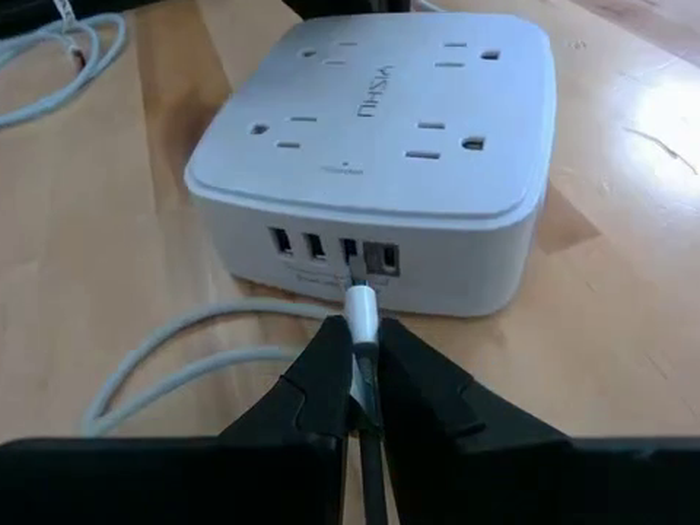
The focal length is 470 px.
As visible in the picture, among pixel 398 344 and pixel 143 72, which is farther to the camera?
pixel 143 72

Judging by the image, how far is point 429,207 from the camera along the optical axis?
0.355 ft

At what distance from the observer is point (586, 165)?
0.572 ft

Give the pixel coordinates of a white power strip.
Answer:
(371, 153)

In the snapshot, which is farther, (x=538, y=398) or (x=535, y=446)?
(x=538, y=398)

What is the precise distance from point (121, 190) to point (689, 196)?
213 mm

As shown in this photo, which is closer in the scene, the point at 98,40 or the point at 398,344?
the point at 398,344

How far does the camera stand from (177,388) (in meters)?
0.135

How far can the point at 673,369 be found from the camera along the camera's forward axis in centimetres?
12.3

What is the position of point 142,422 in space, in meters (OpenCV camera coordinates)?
(-0.058, 0.045, 0.129)

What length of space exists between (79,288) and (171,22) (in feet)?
0.737

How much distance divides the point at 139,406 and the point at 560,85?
20.6 cm

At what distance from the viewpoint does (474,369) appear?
129mm

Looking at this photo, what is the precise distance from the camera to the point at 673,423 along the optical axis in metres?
0.115

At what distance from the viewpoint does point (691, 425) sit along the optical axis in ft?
0.375

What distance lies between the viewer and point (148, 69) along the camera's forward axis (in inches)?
10.58

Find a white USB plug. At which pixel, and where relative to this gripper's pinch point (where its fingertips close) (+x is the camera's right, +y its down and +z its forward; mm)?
(362, 309), offset (-2, -7, -8)

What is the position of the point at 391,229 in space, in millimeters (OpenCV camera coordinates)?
(9, -8, 110)

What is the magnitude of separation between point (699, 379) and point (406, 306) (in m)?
0.074
